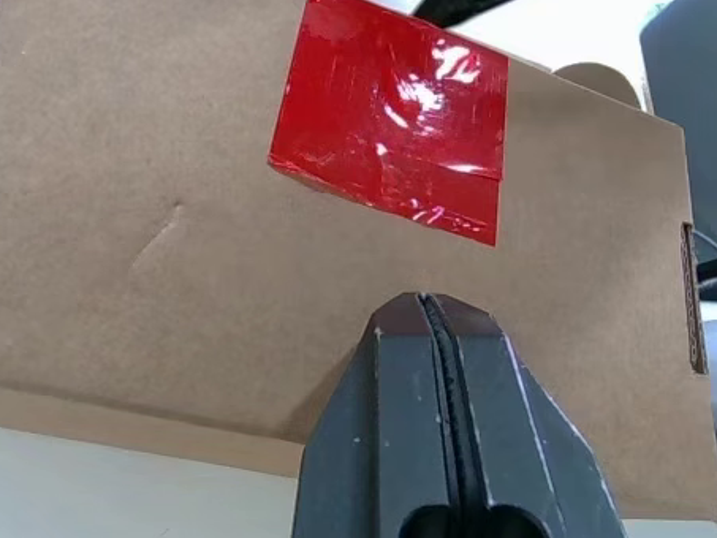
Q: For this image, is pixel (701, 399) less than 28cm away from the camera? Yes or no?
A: yes
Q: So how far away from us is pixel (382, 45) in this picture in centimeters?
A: around 13.3cm
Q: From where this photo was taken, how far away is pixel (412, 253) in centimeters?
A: around 11.6cm
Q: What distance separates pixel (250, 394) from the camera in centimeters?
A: around 9.7cm
